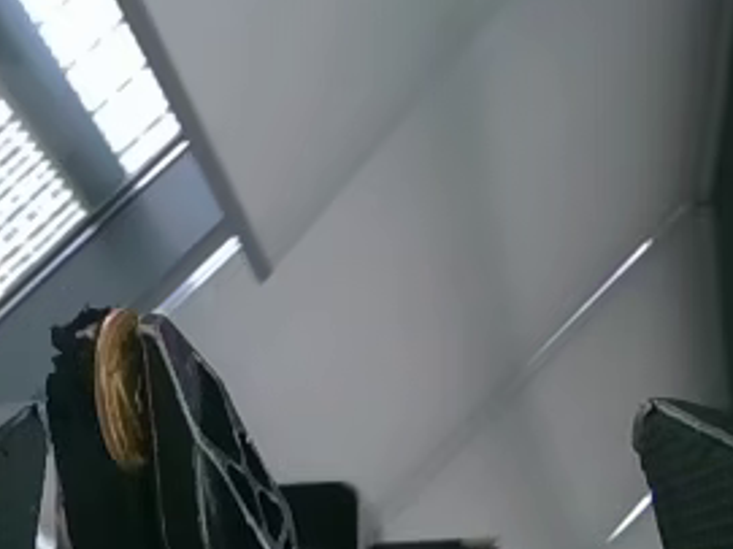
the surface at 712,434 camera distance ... 3.6 in
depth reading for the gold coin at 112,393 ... 5.0 in
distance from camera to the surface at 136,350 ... 5.0 in
